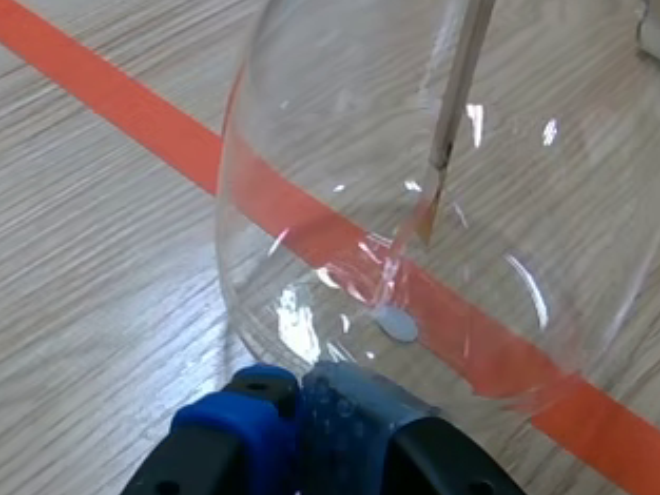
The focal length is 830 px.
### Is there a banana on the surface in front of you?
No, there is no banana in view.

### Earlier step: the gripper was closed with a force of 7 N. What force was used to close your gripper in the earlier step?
The gripper was closed with a force of 7 N.

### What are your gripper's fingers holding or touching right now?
They appear to be gripping the edge of a clear, transparent object.

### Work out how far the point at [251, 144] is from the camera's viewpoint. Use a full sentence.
The distance from the camera to the point at [251, 144] comes out to 162 mm.

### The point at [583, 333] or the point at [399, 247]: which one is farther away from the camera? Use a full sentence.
Between the point at [583, 333] and the point at [399, 247], the greater distance from the camera belongs to the point at [583, 333].

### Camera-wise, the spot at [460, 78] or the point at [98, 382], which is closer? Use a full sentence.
Between the spot at [460, 78] and the point at [98, 382], the lens is nearest to the spot at [460, 78].

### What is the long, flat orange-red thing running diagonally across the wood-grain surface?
A strip of coloured tape

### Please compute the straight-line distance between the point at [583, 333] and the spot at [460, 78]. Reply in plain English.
Straight-line distance, the point at [583, 333] to the spot at [460, 78]: 73 mm.

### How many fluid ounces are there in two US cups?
There are 16 US fluid ounces in two US cups.

